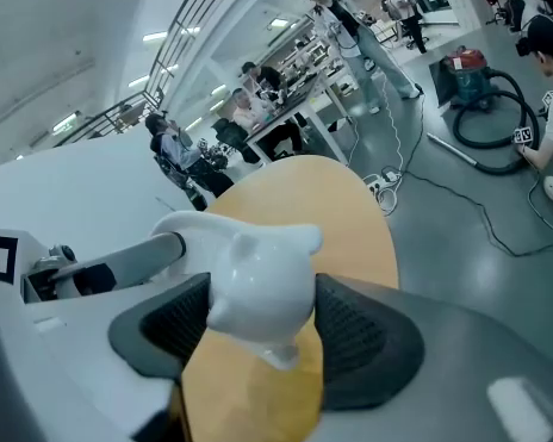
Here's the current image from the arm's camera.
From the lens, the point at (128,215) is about 2.24 metres away.
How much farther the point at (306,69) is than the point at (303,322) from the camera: 2.54 metres.
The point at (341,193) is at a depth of 0.30 metres.
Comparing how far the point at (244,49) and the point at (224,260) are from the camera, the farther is the point at (244,49).
